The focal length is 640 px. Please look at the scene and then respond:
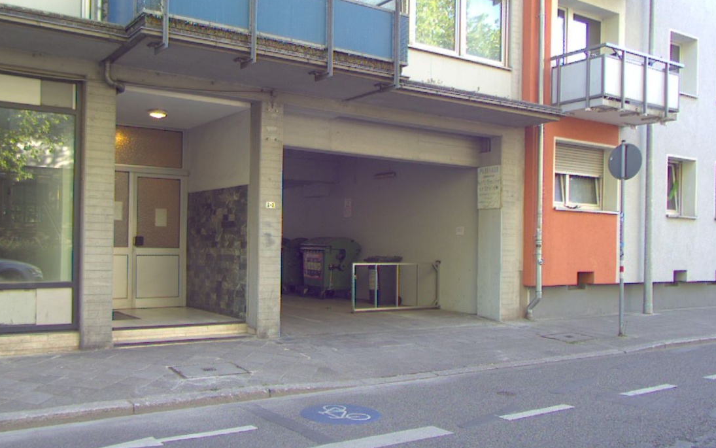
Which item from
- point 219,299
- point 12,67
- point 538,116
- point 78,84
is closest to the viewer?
point 12,67

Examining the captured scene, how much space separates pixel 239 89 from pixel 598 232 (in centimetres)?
868

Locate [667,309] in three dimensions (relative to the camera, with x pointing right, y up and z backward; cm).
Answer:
(653, -178, -1503)

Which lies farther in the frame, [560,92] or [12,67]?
[560,92]

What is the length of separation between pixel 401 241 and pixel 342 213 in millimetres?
2204

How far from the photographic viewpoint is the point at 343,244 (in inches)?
611

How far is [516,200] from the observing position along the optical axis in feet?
42.6

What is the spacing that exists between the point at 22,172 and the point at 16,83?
3.68 m

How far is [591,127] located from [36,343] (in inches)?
452

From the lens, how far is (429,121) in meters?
11.6

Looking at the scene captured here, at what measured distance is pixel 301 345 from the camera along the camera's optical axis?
873cm

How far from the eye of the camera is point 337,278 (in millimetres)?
15445

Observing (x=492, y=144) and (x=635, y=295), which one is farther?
(x=635, y=295)

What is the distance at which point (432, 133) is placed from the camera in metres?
12.4

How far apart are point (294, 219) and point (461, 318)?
24.4ft

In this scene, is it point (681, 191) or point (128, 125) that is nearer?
point (128, 125)

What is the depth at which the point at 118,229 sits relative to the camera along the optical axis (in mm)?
10448

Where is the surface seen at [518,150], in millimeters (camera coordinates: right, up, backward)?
(2997, 1350, -13027)

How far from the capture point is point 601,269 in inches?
570

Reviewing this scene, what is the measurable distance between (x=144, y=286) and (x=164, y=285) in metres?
0.37

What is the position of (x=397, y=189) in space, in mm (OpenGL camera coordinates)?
(854, 752, -14999)

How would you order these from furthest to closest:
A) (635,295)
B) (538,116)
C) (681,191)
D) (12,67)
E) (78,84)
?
(681,191)
(635,295)
(538,116)
(78,84)
(12,67)

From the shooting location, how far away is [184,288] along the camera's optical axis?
36.7 feet
